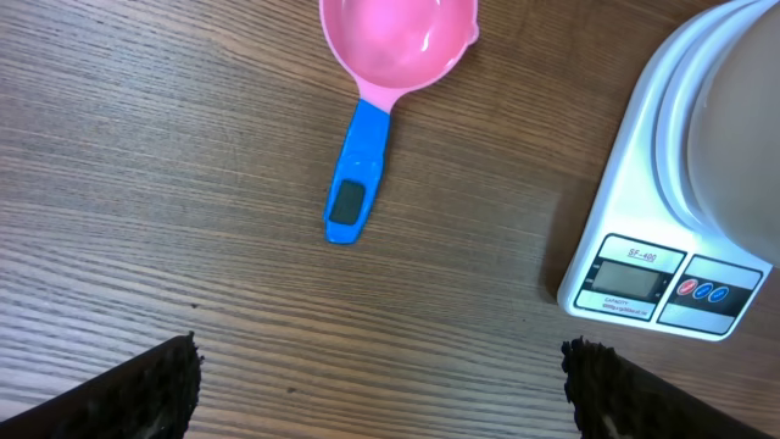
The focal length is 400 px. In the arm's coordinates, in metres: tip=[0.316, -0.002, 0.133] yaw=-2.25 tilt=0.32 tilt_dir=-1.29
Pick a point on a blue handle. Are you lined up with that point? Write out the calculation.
Blue handle: pixel (361, 160)
Where the gripper would land: (345, 233)
Offset right in the image ≈ 0.008 m
Offset up in the image ≈ 0.041 m
Image right, in the arm's axes = (cos(yaw), sin(yaw)) = (cos(-2.25), sin(-2.25)) = (-0.628, -0.778)
Image up, in the arm's axes = (-sin(yaw), cos(yaw)) = (0.778, -0.628)
Move = offset right · image right + offset up · image up = 0.008 · (-0.628, -0.778) + 0.041 · (0.778, -0.628) = (0.027, -0.032) m
Target = tip + move = (0.316, -0.002) + (0.027, -0.032) = (0.343, -0.034) m
Length of the move = √(0.027² + (-0.032)²) = 0.042 m
Lined up (within 0.02 m)? 0.042 ≥ 0.02, so no
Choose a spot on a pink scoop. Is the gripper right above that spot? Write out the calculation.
Pink scoop: pixel (399, 40)
Where the gripper would land: (345, 233)
Offset right in the image ≈ 0.030 m
Offset up in the image ≈ 0.106 m
Image right, in the arm's axes = (cos(yaw), sin(yaw)) = (cos(-2.25), sin(-2.25)) = (-0.628, -0.778)
Image up, in the arm's axes = (-sin(yaw), cos(yaw)) = (0.778, -0.628)
Move = offset right · image right + offset up · image up = 0.030 · (-0.628, -0.778) + 0.106 · (0.778, -0.628) = (0.064, -0.090) m
Target = tip + move = (0.316, -0.002) + (0.064, -0.090) = (0.380, -0.092) m
Length of the move = √(0.064² + (-0.090)²) = 0.110 m
Lined up (within 0.02 m)? 0.110 ≥ 0.02, so no
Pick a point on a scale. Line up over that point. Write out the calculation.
Scale: pixel (662, 276)
Where the gripper would land: (345, 233)
Offset right in the image ≈ 0.212 m
Offset up in the image ≈ -0.035 m
Image right, in the arm's axes = (cos(yaw), sin(yaw)) = (cos(-2.25), sin(-2.25)) = (-0.628, -0.778)
Image up, in the arm's axes = (-sin(yaw), cos(yaw)) = (0.778, -0.628)
Move = offset right · image right + offset up · image up = 0.212 · (-0.628, -0.778) + (-0.035) · (0.778, -0.628) = (-0.160, -0.143) m
Target = tip + move = (0.316, -0.002) + (-0.160, -0.143) = (0.156, -0.145) m
Length of the move = √((-0.160)² + (-0.143)²) = 0.215 m
Lined up already (within 0.02 m)? 0.215 ≥ 0.02, so no
